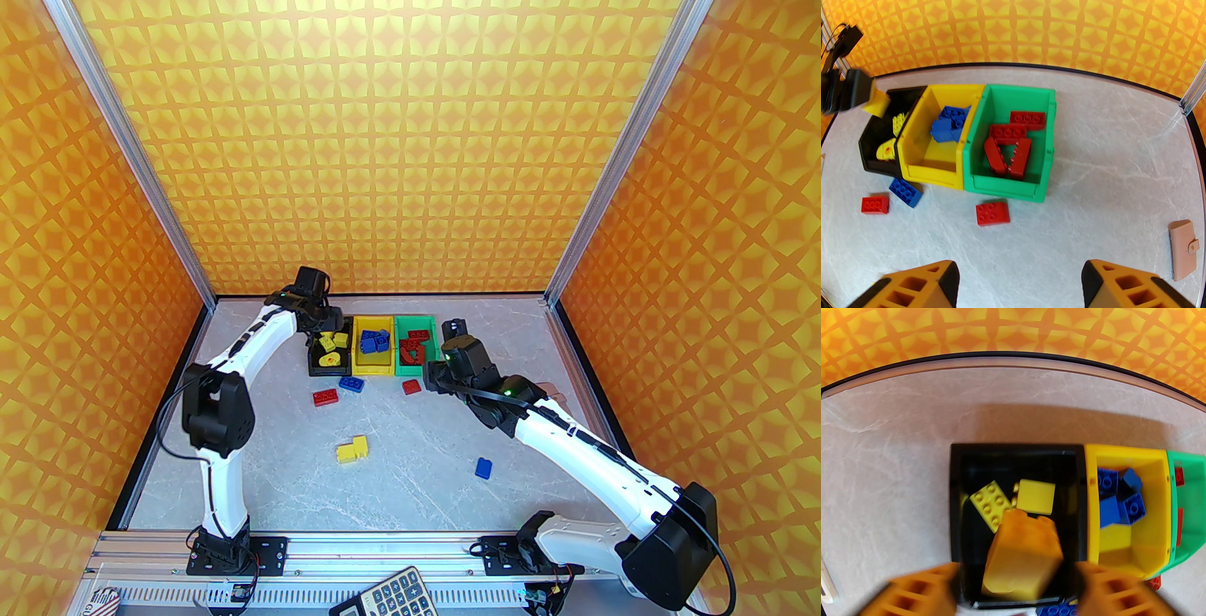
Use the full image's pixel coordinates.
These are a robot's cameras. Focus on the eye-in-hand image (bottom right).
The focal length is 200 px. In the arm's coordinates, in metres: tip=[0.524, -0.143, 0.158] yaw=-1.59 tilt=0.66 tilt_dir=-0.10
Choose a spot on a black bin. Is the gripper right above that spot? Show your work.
Black bin: at (956, 501)
Going straight down, the gripper lands at: (994, 532)
Gap right in the image ≈ -0.033 m
Gap up in the image ≈ 0.032 m
Image right, in the arm's axes = (cos(yaw), sin(yaw)) = (cos(-1.59), sin(-1.59)) = (-0.019, -1.000)
Image up, in the arm's axes = (-sin(yaw), cos(yaw)) = (1.000, -0.019)
Move = gap right × image right + gap up × image up = -0.033 × (-0.019, -1.000) + 0.032 × (1.000, -0.019) = (0.033, 0.032) m
Goal = tip + move = (0.524, -0.143) + (0.033, 0.032) = (0.557, -0.111) m
Length of the move = √(0.033² + 0.032²) = 0.046 m
Lined up (within 0.02 m)? 0.046 ≥ 0.02, so no
